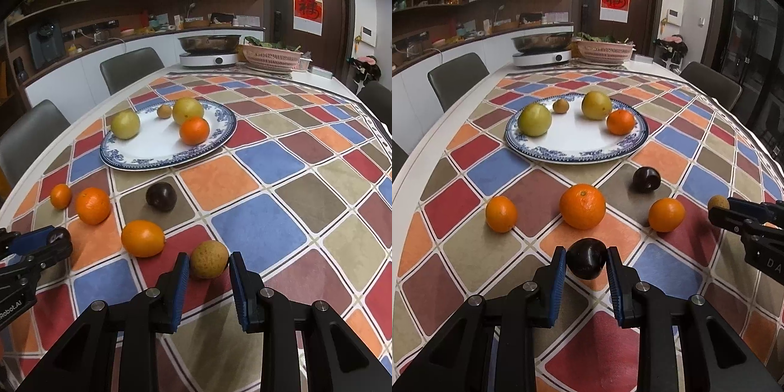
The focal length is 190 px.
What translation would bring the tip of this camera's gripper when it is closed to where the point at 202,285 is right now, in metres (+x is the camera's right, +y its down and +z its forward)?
(-0.005, 0.025, 0.006)

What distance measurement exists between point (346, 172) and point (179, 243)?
234mm

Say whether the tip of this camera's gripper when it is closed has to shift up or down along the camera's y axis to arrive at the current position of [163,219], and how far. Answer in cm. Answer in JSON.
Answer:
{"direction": "up", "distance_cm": 2.2}

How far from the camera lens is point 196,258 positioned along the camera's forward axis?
0.12m

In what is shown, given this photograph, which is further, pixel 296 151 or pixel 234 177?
pixel 296 151

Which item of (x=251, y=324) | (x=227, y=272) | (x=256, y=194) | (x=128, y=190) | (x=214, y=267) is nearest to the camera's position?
(x=251, y=324)

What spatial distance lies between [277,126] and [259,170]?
0.12m

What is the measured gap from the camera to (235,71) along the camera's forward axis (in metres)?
0.56

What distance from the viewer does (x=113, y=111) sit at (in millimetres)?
405

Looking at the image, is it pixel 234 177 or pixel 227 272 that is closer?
pixel 227 272

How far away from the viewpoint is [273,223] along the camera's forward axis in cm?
16.0

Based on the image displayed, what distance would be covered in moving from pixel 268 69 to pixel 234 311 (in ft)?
2.39

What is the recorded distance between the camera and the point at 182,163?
227 mm

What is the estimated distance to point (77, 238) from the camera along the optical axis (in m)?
0.17

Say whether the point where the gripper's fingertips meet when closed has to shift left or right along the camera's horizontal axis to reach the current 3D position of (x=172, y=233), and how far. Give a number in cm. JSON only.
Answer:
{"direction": "left", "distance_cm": 3.1}

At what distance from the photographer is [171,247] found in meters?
0.16

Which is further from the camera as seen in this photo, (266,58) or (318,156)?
(266,58)

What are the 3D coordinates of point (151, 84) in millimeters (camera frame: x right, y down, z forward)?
(-150, -371, 526)

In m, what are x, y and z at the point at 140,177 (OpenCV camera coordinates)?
(-0.069, -0.024, 0.223)

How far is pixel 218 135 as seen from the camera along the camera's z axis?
0.792 feet

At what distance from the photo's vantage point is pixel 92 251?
0.531 feet

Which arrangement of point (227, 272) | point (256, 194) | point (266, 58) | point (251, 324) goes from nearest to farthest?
1. point (251, 324)
2. point (227, 272)
3. point (256, 194)
4. point (266, 58)

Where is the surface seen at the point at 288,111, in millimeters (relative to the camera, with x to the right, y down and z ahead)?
(181, -173, 310)

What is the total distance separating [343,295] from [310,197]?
0.11 meters

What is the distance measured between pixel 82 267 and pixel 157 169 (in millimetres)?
134

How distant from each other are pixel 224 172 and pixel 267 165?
5.4cm

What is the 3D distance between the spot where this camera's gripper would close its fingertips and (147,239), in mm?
50
